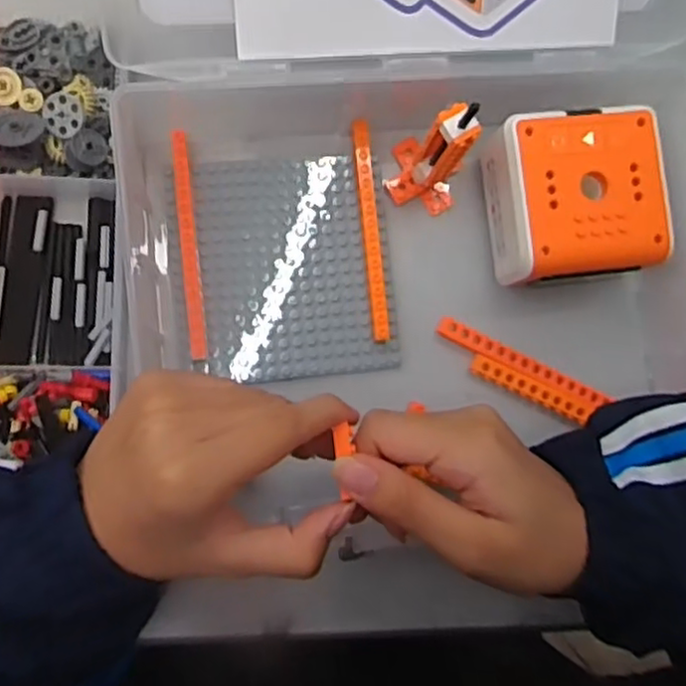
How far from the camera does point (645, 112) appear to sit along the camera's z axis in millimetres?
380

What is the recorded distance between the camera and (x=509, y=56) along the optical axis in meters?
0.364

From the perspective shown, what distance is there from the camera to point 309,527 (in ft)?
0.905

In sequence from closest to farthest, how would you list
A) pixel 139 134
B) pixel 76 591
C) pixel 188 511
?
pixel 188 511, pixel 76 591, pixel 139 134

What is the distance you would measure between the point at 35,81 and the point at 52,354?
0.148m

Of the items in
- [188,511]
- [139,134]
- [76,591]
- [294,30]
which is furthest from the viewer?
[139,134]

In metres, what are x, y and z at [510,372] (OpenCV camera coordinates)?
(0.099, 0.017, 0.411)

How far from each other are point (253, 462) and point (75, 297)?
0.179m

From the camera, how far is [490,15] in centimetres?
36.0

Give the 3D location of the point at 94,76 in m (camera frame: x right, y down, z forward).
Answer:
(-0.135, -0.145, 0.379)

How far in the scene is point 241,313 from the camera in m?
0.400

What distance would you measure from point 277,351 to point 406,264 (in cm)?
9.2

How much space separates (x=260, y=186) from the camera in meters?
0.408

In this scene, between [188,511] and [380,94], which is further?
[380,94]

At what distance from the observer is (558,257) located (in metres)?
0.370

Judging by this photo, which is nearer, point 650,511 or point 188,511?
point 188,511

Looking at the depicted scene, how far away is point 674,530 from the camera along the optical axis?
0.305 m

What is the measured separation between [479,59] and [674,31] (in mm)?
114

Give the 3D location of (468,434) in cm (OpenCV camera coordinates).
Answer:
(5.0, 3.6, 27.6)

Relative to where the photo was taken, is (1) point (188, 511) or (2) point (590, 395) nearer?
(1) point (188, 511)

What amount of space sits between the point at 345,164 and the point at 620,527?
0.811 ft

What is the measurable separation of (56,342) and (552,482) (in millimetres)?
266

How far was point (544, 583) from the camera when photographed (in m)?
0.275
